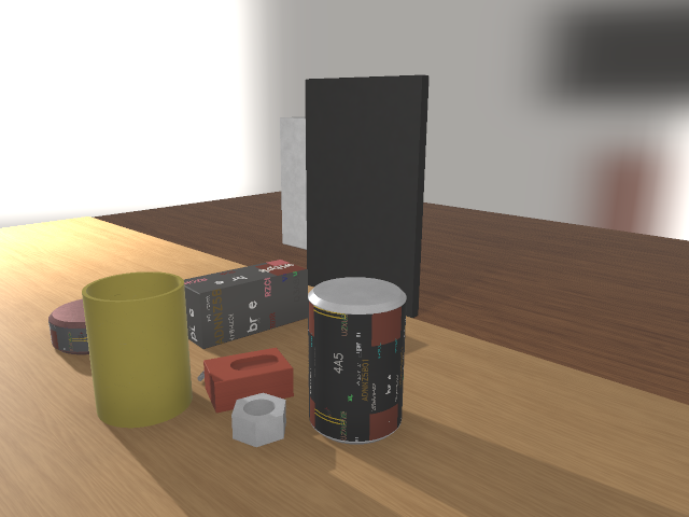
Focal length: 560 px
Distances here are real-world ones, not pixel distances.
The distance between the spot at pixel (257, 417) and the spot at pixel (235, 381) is 5 cm.
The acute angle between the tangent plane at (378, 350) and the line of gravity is 0 deg.
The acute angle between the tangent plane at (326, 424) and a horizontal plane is 90 deg.
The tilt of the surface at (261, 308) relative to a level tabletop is 90 deg.
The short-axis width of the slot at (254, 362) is 2 cm.
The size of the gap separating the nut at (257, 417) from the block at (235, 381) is 2 cm.
